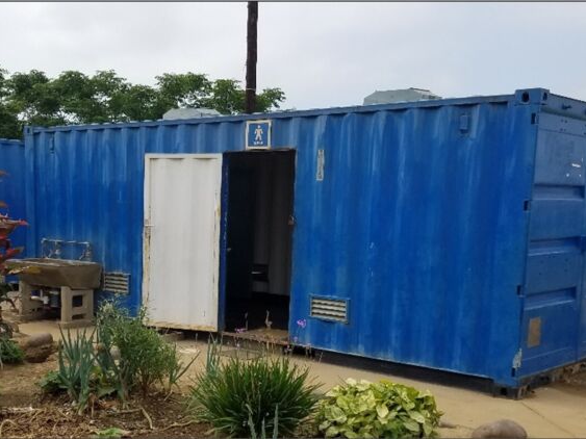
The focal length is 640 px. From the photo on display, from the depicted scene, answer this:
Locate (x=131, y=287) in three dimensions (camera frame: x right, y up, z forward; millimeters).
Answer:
(-2015, -851, 7862)

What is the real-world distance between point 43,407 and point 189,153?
3.58 meters

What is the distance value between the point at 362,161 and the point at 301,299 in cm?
156

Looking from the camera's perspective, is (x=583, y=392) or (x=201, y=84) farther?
(x=201, y=84)

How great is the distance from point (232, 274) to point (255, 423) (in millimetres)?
6096

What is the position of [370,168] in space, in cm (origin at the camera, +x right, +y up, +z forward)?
(74, 50, 621)

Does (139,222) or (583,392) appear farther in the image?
(139,222)

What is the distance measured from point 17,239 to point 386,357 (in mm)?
6738

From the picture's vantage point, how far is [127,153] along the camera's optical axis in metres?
7.86

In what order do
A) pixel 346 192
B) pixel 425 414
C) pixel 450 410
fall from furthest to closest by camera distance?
pixel 346 192 > pixel 450 410 > pixel 425 414

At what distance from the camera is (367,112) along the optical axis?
621 centimetres

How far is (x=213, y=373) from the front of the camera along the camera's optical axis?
171 inches

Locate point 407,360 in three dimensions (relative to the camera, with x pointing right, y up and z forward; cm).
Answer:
(106, -131, 596)

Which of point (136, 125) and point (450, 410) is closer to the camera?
point (450, 410)

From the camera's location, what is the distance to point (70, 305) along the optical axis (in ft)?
25.5

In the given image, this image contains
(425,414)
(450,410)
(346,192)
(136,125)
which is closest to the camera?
(425,414)

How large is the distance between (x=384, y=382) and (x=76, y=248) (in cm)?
535

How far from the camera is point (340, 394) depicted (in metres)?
4.37

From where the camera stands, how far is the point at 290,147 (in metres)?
6.66

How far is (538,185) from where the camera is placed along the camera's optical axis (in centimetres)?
546

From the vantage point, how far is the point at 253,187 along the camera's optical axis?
34.0 feet

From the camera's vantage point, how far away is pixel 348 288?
6.32 metres

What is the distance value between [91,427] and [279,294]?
6.15m
